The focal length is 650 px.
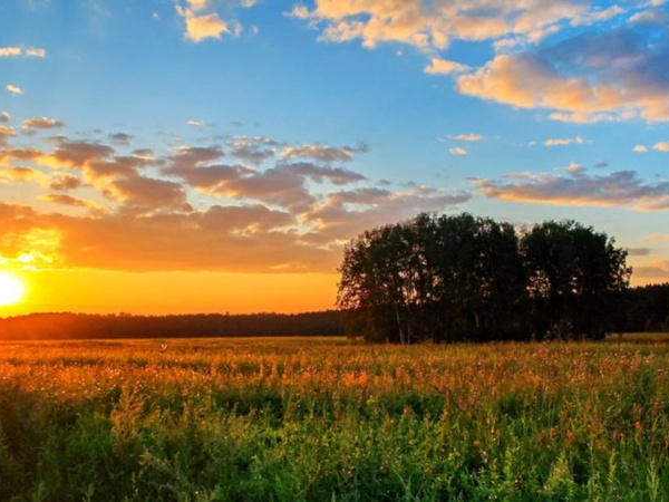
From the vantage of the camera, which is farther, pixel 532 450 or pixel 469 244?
pixel 469 244

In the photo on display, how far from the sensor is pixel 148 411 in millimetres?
10044

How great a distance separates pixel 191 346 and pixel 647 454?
128ft

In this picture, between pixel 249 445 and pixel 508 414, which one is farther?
pixel 508 414

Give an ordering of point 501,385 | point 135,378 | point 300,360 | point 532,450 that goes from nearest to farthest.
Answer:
point 532,450 → point 501,385 → point 135,378 → point 300,360

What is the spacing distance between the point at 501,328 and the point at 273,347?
79.1ft

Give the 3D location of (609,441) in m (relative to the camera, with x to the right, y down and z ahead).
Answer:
(2.98, 2.06, 6.95)

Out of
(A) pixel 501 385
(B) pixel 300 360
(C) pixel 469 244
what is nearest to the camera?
(A) pixel 501 385

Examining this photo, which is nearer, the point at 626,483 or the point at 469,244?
the point at 626,483

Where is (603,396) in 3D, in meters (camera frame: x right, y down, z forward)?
(3.82, 2.07, 9.09)

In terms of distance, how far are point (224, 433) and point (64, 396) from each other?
3.36 metres

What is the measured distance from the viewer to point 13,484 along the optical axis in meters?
7.13

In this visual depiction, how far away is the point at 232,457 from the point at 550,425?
3801 mm

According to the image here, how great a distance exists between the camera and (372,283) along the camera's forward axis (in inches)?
2279

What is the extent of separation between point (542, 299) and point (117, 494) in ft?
184

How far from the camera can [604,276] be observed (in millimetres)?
58217

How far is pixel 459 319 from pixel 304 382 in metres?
45.6

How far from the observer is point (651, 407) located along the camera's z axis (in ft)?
26.7

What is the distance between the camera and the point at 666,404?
869cm

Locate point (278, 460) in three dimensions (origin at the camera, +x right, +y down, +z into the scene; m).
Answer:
(-0.58, 2.17, 6.75)

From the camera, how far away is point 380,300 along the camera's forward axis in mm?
57369

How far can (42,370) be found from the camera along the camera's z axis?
12470 mm

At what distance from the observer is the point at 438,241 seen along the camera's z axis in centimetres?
5793
